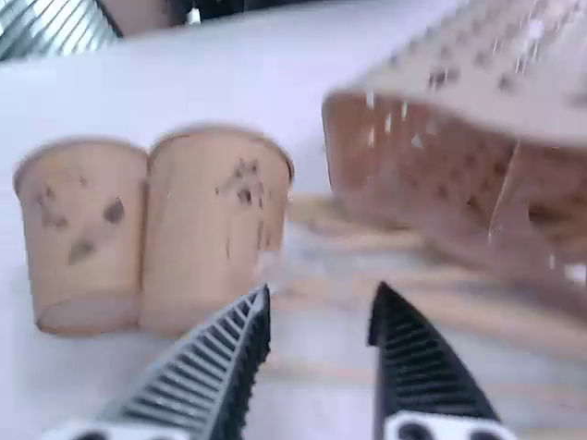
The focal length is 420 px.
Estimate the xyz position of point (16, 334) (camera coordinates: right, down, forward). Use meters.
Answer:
(-0.119, 0.049, 0.180)

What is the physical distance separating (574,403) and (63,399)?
18.5 centimetres

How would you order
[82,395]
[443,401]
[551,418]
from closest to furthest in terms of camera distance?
[443,401] → [551,418] → [82,395]

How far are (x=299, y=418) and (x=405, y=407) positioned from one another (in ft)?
0.25

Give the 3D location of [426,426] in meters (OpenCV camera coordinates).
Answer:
(0.023, 0.036, 0.073)

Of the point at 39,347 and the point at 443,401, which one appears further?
the point at 39,347

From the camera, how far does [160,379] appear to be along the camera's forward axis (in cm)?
9.0

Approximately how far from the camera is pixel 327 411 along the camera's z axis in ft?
0.48

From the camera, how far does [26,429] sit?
0.17 meters

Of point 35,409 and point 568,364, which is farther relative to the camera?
point 35,409

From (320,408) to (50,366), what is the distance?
11.2cm

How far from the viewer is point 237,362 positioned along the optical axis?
0.10m

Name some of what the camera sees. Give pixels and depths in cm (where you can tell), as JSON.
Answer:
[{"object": "desk", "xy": [275, 74]}, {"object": "wooden chopsticks", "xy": [432, 309], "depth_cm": 15.5}]

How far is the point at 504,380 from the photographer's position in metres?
0.14

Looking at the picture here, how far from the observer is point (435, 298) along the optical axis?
15.6 cm

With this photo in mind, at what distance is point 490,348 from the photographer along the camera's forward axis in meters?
0.14

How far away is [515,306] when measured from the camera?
149mm
